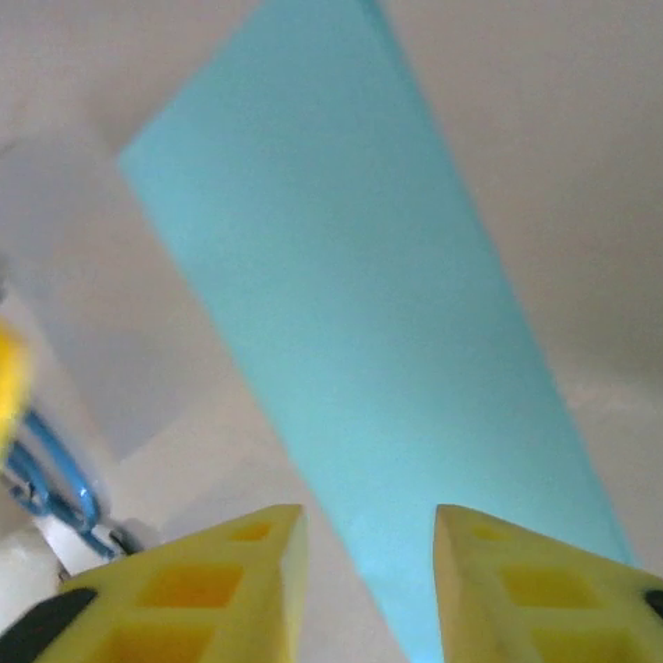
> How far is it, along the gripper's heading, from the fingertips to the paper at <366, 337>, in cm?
5.0
